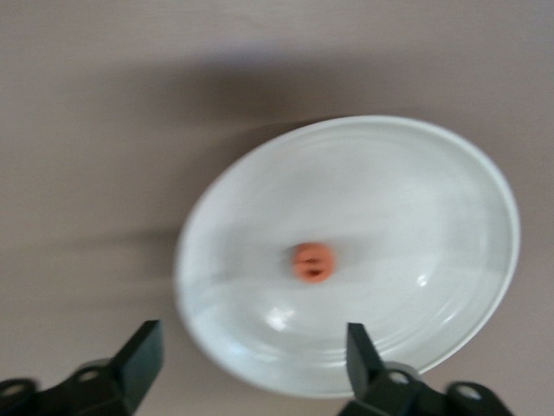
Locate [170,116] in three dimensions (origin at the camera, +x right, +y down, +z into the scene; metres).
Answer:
(-0.057, -0.048, 0.174)

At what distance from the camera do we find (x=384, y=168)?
0.612 feet

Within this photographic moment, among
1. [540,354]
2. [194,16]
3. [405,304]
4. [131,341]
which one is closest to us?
[131,341]

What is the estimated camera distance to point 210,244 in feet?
0.624

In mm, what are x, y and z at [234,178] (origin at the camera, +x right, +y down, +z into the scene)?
(-22, -15, 166)

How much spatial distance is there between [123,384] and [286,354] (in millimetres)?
142

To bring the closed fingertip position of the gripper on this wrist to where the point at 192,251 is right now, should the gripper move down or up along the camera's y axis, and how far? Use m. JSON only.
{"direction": "up", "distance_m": 0.037}

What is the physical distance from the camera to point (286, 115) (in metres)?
0.177

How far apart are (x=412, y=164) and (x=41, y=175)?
0.206m

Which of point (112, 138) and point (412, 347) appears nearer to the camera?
point (112, 138)

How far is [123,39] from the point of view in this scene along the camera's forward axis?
158mm

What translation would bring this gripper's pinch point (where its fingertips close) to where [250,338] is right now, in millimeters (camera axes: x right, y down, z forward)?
(-9, 27, 62)

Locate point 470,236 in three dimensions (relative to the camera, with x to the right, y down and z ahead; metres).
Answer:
(0.116, 0.016, 0.202)

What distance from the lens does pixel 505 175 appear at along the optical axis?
0.198 meters

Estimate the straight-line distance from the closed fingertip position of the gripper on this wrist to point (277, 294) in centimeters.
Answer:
5.8

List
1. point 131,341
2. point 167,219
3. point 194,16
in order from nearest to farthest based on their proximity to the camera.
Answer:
1. point 131,341
2. point 194,16
3. point 167,219

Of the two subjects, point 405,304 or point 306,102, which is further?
point 405,304

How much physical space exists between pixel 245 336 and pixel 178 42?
0.588ft

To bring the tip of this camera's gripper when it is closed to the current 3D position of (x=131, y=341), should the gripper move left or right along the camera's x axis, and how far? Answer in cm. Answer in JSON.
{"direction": "left", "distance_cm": 4.7}

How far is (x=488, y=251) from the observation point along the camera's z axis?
0.200 meters

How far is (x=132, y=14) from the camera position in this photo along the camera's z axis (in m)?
0.153

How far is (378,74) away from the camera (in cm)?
17.0

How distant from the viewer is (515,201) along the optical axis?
8.10 inches

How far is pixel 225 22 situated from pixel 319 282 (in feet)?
0.496

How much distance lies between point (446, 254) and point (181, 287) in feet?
0.538

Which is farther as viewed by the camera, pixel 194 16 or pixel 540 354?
pixel 540 354

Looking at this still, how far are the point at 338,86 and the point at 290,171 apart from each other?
0.050 metres
